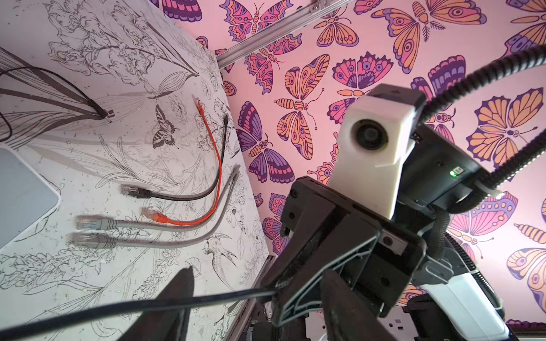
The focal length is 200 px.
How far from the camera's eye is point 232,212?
570 millimetres

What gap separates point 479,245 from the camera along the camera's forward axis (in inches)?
24.99

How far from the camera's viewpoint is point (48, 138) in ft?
0.692

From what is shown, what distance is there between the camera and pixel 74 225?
8.61 inches

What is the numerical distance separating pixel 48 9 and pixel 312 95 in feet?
2.089

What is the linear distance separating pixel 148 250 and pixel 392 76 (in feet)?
2.483

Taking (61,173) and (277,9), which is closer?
(61,173)

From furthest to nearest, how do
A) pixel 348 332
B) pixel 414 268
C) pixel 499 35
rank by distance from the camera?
pixel 499 35
pixel 414 268
pixel 348 332

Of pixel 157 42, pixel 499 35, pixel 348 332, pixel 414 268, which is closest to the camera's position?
pixel 348 332

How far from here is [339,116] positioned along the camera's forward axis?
69.4 cm

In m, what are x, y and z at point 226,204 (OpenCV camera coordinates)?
(-0.127, 0.084, 0.545)

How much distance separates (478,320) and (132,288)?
0.456 metres

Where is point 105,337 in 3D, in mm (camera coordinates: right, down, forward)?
(-193, 180, 225)

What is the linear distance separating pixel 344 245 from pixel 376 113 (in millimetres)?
75

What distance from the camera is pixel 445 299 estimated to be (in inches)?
11.27

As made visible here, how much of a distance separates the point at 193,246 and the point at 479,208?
769mm

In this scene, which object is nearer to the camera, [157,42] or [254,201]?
[157,42]

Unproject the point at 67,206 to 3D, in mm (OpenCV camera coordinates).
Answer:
(-234, 39, 215)

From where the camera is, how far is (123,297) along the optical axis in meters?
0.253

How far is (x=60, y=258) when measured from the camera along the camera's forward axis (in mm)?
201

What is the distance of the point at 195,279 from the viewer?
37.7 centimetres

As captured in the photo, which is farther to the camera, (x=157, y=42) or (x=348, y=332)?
(x=157, y=42)

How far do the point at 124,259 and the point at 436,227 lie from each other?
0.369 meters
